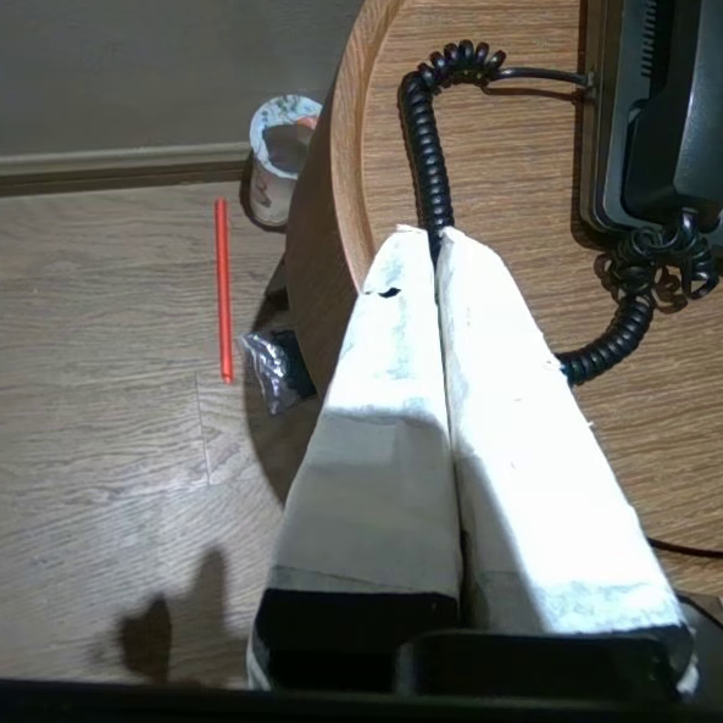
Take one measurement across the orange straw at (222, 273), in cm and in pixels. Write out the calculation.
True size ≈ 23.9 cm
Opposite edges: (220, 199), (227, 383)
Size in pixels = √((227 − 220)² + (383 − 199)²) = 184 px
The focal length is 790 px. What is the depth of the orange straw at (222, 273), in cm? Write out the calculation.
Depth = focal length × true size / size in pixels = 790 × 23.9 / 184 = 102.6 cm
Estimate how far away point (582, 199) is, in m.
0.39
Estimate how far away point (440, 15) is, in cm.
41.6
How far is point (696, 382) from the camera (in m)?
0.40
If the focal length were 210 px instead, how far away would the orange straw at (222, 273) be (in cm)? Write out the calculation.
Depth = focal length × true size / size in pixels = 210 × 23.9 / 184 = 27.3 cm
